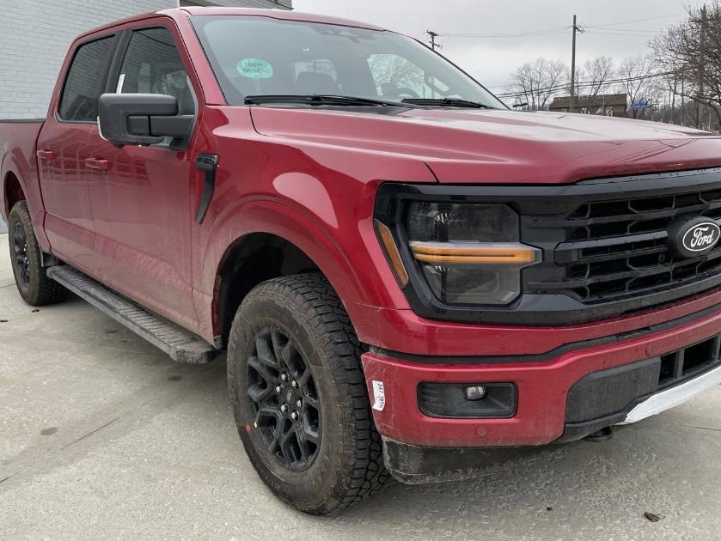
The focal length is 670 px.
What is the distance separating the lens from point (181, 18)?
3.11 m

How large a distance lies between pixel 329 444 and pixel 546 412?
0.70m

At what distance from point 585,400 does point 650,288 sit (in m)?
0.42

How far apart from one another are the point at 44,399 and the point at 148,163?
1406 mm

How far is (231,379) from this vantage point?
8.73 ft

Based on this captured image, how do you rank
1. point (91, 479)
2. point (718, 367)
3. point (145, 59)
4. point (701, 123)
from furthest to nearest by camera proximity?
point (701, 123)
point (145, 59)
point (91, 479)
point (718, 367)

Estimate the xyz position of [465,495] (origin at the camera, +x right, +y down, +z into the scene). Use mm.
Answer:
(401, 861, 2547)

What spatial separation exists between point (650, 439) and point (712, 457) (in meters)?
0.26

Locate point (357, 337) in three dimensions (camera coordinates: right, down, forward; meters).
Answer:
(-0.01, 0.21, 2.09)

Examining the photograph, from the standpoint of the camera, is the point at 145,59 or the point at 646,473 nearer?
the point at 646,473

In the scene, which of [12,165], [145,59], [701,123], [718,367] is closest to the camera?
[718,367]

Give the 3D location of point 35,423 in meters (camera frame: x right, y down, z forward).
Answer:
(-1.54, 0.73, 3.23)

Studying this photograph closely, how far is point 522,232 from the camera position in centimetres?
184

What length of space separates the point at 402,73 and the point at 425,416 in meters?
2.00

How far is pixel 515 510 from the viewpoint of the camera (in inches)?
95.9

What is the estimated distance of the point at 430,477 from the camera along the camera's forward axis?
204 centimetres

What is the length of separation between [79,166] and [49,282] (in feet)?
5.34

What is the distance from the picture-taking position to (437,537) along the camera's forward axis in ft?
7.50

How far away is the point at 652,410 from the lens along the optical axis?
2056 mm

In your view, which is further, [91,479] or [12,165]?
[12,165]

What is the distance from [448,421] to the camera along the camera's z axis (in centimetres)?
192

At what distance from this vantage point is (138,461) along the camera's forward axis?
284 cm
